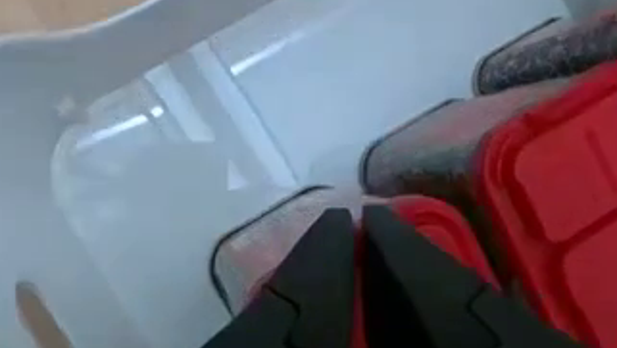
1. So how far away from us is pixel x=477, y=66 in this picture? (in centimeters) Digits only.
20.4
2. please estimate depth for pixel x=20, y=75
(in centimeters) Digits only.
13.0
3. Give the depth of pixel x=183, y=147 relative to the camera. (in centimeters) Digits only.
18.9
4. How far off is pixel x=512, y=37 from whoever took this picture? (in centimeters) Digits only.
20.7
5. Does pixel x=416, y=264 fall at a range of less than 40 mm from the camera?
No
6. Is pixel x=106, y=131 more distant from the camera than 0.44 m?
No
